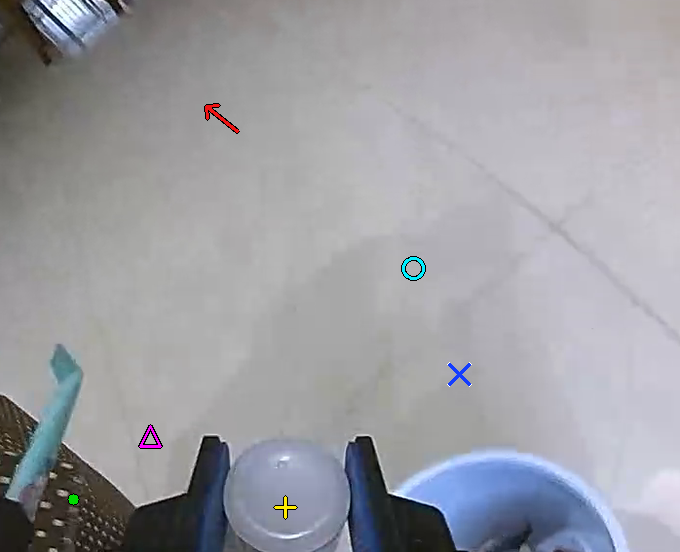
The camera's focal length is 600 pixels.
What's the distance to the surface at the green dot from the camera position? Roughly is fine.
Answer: 31 cm
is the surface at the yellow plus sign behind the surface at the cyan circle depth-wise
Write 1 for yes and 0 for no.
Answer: 0
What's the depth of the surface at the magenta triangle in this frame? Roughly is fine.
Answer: 111 cm
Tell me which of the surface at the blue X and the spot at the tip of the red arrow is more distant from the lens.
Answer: The spot at the tip of the red arrow
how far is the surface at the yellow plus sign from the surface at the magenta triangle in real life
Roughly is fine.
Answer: 111 cm
